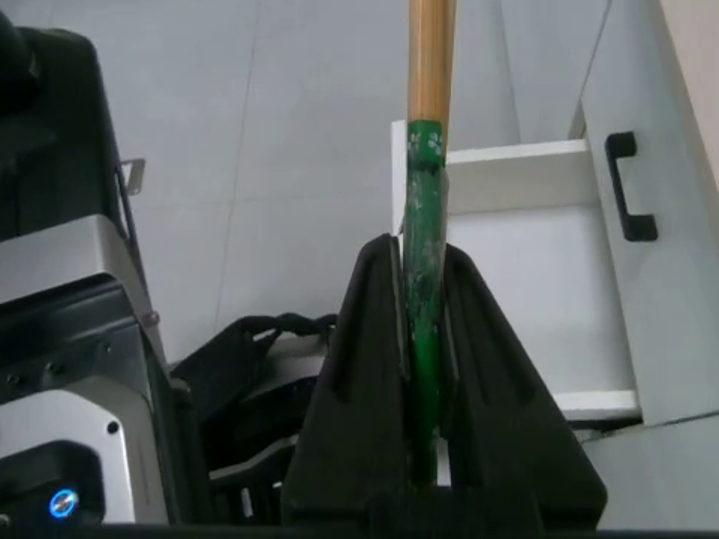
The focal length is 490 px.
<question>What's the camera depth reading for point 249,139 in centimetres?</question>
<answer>141.4 centimeters or so.</answer>
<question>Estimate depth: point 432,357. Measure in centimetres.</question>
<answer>Approximately 10.5 centimeters.</answer>
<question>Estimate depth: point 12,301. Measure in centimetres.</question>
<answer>Its depth is about 32.6 centimeters.</answer>
